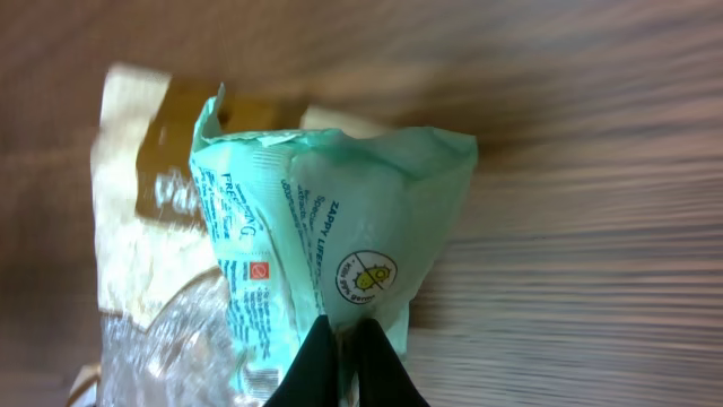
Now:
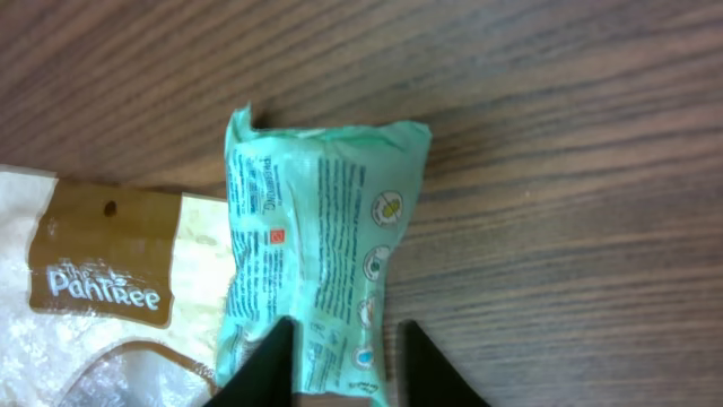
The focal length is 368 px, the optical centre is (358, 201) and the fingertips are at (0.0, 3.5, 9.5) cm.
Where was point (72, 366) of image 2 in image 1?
[171, 282]
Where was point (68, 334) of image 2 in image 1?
[170, 248]
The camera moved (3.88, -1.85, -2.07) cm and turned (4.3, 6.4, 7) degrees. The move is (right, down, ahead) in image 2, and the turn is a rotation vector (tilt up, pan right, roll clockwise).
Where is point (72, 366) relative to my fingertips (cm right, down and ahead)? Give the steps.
In image 1: (171, 282)
Lens distortion: small
Without the rotation = (171, 282) rotated by (-4.3, -6.4, -7) degrees = (125, 345)
Shift in x = 125 − 72 = 53 px
Pixels from centre = 125 − 358 = -233 px
Depth = (focal length × move right − pixels from centre × move ahead) ÷ shift = (368 × 3.88 − (-233) × (-2.07)) ÷ 53 = (1427.84 − 482.31) ÷ 53 = 945.53 ÷ 53 = 17.8 cm
Right of the camera ≈ -14.0 cm
Down from the camera ≈ 8.1 cm
From the fingertips = (right, down, depth) − fingertips = (-14.0, 8.1, 17.8) − (0.0, 3.5, 9.5) = (-14.0, 4.6, 8.3) cm
Between the fingers? no
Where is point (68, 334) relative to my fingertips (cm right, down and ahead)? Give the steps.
In image 1: (170, 248)
Lens distortion: small
Without the rotation = (170, 248) rotated by (-4.3, -6.4, -7) degrees = (121, 308)
Shift in x = 121 − 68 = 53 px
Pixels from centre = 121 − 358 = -237 px
Depth = (focal length × move right − pixels from centre × move ahead) ÷ shift = (368 × 3.88 − (-237) × (-2.07)) ÷ 53 = (1427.84 − 490.59) ÷ 53 = 937.25 ÷ 53 = 17.7 cm
Right of the camera ≈ -14.2 cm
Down from the camera ≈ 6.5 cm
From the fingertips = (right, down, depth) − fingertips = (-14.2, 6.5, 17.7) − (0.0, 3.5, 9.5) = (-14.2, 3.0, 8.2) cm
Between the fingers? no
